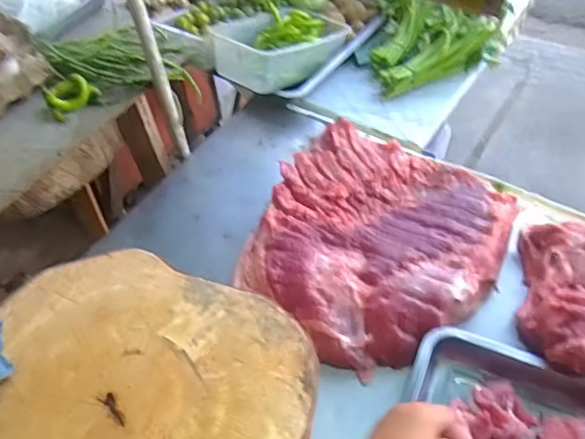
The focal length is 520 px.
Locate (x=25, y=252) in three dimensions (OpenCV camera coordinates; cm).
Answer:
(-87.0, 10.6, 170.1)

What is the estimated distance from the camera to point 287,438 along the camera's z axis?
548 millimetres

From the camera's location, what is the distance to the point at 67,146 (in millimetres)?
767

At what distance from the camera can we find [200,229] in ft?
2.74

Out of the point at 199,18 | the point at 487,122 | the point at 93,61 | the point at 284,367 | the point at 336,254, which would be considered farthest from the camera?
the point at 487,122

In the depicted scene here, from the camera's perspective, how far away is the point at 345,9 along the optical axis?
1109 mm

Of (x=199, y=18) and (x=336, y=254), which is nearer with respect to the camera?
(x=336, y=254)

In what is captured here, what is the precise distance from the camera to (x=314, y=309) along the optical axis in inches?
27.14

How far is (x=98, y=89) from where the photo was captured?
81.8cm

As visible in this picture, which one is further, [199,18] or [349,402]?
[199,18]

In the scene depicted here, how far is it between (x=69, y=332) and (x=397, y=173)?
0.50m

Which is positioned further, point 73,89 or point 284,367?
point 73,89

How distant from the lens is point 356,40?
1.03m

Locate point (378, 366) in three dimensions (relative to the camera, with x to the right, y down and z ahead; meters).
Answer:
(0.112, 0.190, 0.677)

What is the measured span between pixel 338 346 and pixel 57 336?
0.35m

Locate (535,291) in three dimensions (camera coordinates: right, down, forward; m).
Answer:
(0.320, 0.095, 0.688)

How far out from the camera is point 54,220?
5.642 ft

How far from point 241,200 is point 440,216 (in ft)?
1.05

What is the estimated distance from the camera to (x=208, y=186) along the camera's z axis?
34.53 inches

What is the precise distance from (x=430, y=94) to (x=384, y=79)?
93 millimetres

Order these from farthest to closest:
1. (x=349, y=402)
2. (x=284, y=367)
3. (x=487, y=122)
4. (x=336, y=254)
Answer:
(x=487, y=122) → (x=336, y=254) → (x=349, y=402) → (x=284, y=367)

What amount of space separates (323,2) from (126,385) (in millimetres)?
861

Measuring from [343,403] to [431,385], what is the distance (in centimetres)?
11.3
